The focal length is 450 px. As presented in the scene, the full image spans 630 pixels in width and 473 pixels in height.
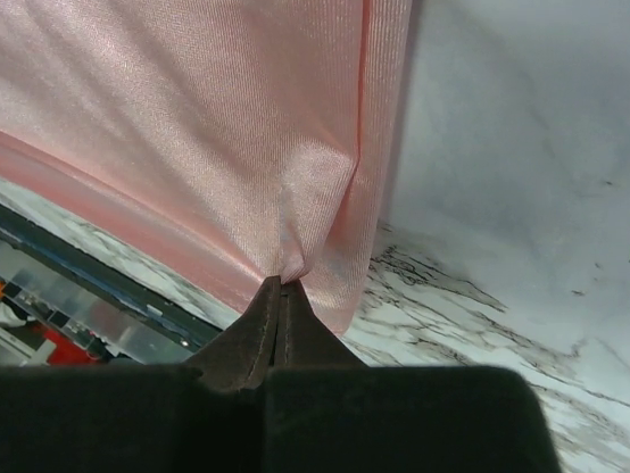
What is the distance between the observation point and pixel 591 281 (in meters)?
0.11

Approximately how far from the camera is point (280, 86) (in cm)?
10.5

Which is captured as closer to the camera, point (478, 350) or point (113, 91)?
point (113, 91)

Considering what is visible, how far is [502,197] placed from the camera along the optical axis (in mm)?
100

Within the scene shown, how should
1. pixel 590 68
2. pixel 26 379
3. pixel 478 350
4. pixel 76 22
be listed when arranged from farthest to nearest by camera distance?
1. pixel 478 350
2. pixel 76 22
3. pixel 590 68
4. pixel 26 379

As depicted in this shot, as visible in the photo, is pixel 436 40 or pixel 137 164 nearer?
pixel 436 40

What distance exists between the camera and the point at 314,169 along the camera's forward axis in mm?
119

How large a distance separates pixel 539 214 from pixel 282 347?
2.48 inches

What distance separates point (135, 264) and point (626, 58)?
0.29 m

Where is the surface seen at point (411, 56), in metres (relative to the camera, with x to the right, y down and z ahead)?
(0.018, -0.034, 0.083)

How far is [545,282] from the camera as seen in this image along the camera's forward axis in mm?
117

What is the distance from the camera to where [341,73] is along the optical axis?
93mm

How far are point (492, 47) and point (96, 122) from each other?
138mm

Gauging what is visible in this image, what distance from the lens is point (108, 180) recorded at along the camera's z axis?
0.633 ft

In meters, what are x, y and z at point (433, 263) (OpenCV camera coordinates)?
(0.035, 0.008, 0.134)

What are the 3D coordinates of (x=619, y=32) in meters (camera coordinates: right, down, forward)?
(0.044, -0.030, 0.065)

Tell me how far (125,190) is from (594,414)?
20.4 centimetres

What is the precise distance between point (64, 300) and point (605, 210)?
728 millimetres

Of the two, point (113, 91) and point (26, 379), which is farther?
point (113, 91)

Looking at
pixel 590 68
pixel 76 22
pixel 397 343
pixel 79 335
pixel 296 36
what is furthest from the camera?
pixel 79 335

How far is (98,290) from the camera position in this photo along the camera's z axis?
1.423ft

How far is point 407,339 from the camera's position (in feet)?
0.61

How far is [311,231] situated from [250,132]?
1.36 inches
